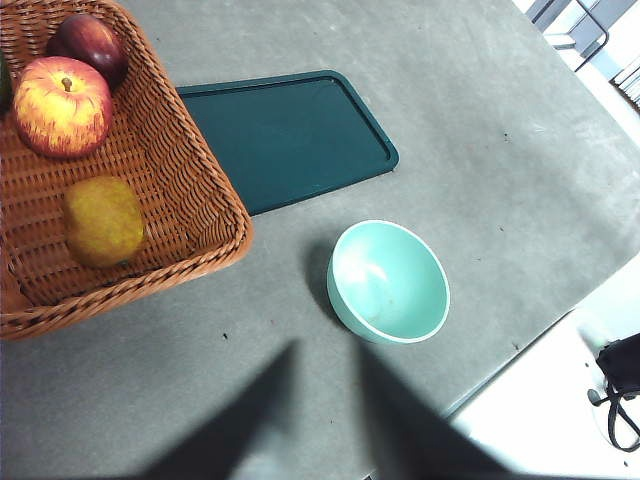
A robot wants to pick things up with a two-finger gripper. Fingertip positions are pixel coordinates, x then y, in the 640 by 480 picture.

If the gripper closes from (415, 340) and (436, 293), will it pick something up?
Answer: No

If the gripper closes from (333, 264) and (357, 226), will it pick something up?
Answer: No

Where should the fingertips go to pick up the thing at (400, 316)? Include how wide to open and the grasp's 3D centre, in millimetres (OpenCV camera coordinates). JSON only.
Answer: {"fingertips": [[336, 219], [356, 270]], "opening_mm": 57, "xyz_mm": [18, 4, 443]}

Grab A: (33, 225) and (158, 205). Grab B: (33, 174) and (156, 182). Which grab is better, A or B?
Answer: A

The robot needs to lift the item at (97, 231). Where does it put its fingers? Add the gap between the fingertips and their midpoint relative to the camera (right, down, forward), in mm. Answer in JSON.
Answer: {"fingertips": [[44, 227], [156, 234]], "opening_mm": 77, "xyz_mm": [-171, -7, 348]}

